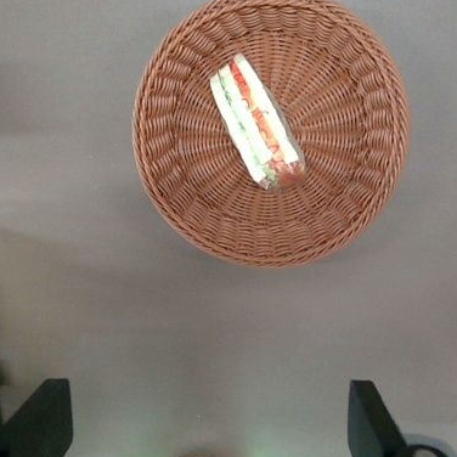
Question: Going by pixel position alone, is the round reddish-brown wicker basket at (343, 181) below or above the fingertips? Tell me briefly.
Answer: The round reddish-brown wicker basket at (343, 181) appears above the fingertips in the photo.

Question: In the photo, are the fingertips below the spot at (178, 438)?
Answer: No.

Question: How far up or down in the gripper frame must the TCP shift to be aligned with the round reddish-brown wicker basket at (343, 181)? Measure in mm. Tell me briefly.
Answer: Move the gripper 50 mm up.

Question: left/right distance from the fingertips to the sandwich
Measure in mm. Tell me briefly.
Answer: Roughly 22 mm right for the sandwich.

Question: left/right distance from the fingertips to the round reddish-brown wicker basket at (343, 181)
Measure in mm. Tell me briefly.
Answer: Roughly 125 mm right for the round reddish-brown wicker basket.

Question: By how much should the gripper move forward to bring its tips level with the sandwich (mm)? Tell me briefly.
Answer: 313 mm.

